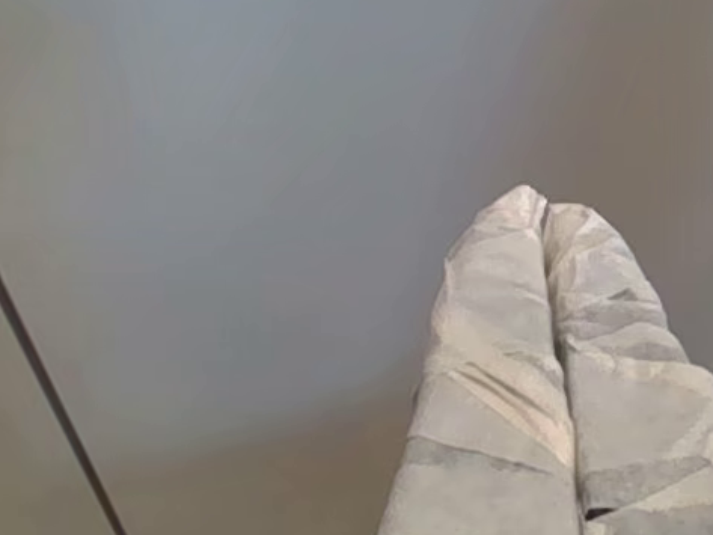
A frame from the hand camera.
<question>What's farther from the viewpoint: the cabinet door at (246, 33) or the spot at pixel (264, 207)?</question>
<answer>I think the spot at pixel (264, 207).</answer>
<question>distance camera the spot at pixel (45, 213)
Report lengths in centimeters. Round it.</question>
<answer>35 centimeters, roughly.</answer>
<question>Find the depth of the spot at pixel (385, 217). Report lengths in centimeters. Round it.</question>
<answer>Approximately 40 centimeters.</answer>
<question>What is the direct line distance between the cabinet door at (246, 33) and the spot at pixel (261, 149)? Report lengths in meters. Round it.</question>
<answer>My estimate is 0.05 meters.</answer>
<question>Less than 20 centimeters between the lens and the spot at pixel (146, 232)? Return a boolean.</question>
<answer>false</answer>
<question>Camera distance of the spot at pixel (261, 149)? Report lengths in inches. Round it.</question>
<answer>It's 14 inches away.</answer>
